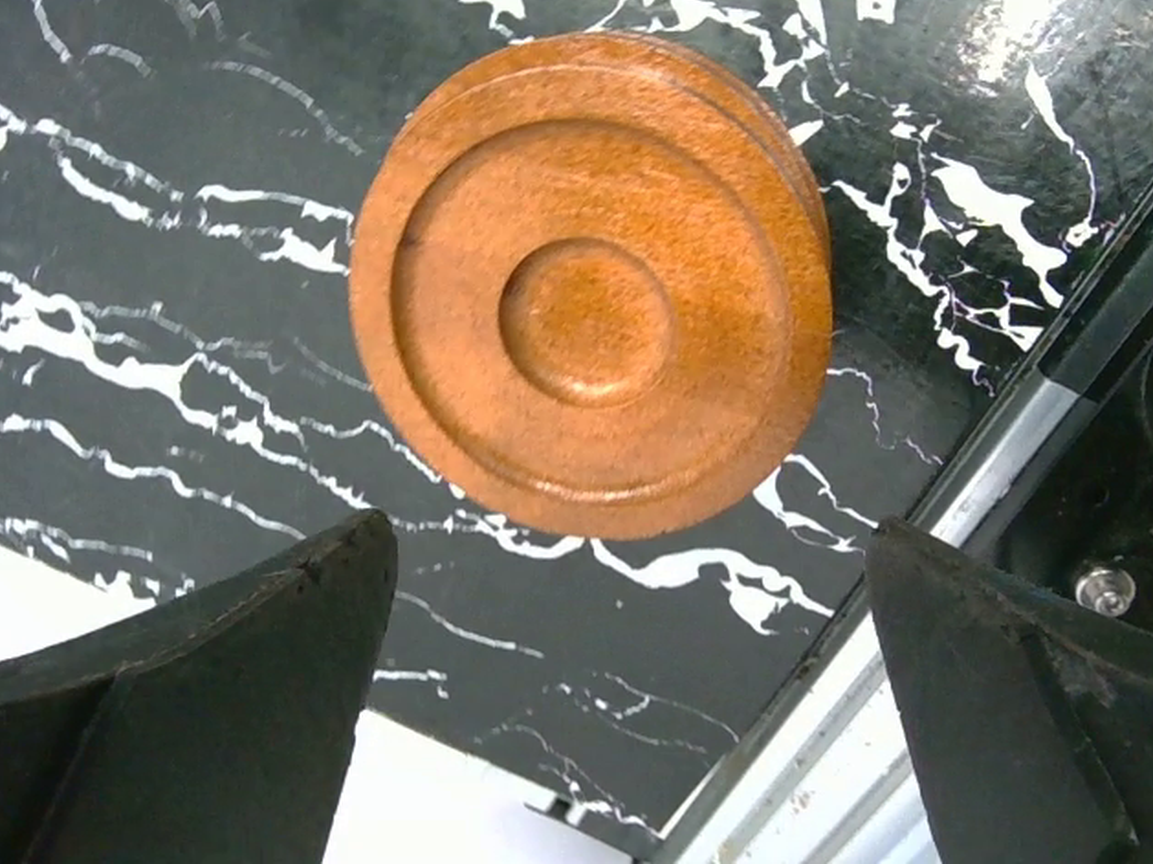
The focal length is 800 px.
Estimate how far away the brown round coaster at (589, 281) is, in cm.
18.0
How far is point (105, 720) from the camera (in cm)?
6.9
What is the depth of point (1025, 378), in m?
0.205
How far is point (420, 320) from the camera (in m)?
0.184
